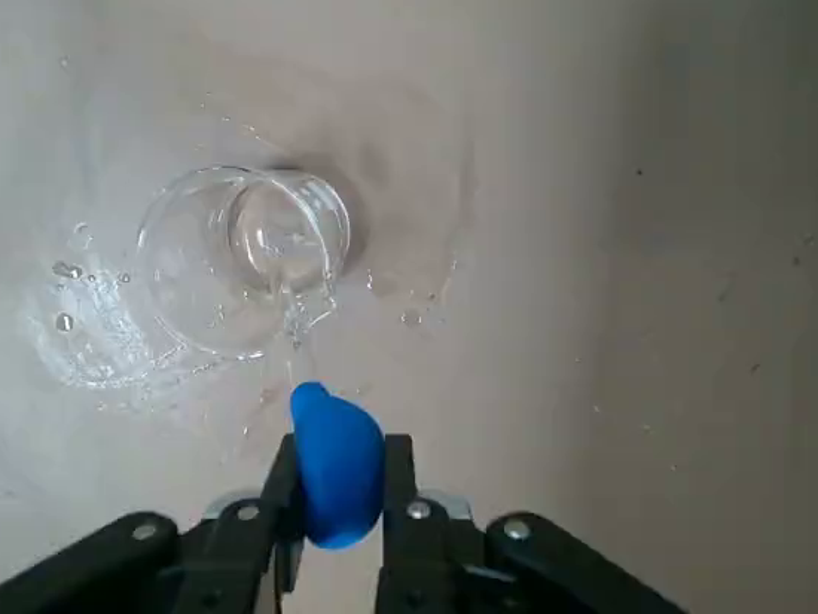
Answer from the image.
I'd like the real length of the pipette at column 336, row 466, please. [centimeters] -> 3.4 centimeters
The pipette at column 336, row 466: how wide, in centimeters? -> 2.0 centimeters
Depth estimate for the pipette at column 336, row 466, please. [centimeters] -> 13.1 centimeters
